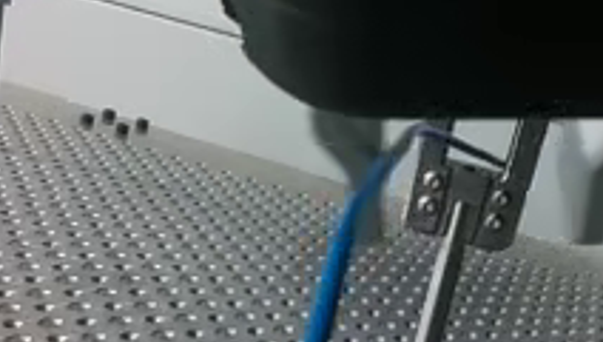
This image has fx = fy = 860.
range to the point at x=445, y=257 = 0.243 metres.
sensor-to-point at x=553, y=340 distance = 0.451 metres.
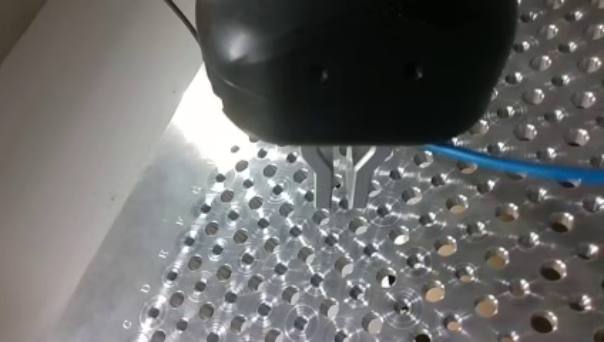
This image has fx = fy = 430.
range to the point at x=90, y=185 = 1.382 metres.
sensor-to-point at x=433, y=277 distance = 0.181 metres.
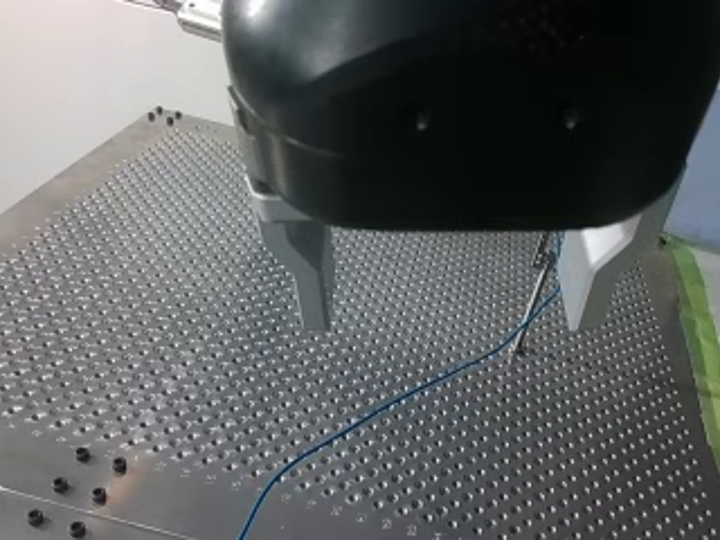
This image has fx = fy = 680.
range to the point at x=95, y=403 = 0.575 metres.
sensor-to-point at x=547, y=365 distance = 0.712 metres.
